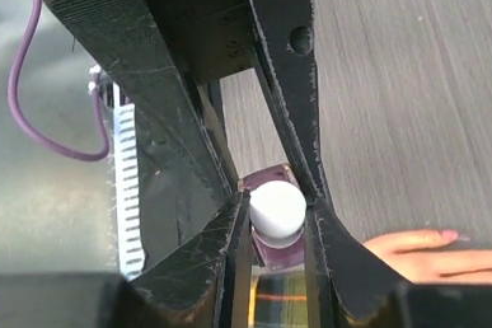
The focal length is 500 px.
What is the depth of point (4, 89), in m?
0.610
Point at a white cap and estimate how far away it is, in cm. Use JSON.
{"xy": [277, 201], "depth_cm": 13.8}
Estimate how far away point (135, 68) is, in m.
0.142
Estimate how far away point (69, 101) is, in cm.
57.7
